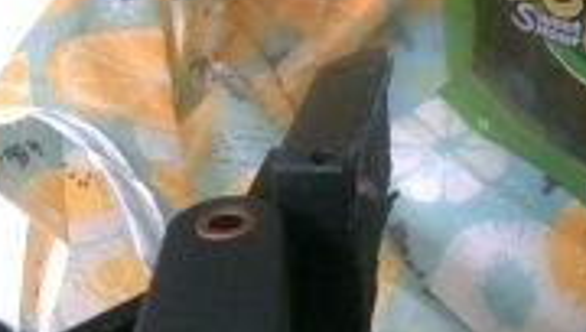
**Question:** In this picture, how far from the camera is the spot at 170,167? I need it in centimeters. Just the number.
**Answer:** 16.4

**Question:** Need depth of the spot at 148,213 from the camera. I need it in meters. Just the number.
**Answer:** 0.147

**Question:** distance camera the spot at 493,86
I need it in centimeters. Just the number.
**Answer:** 20.4

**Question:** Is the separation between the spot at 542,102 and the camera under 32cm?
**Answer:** yes

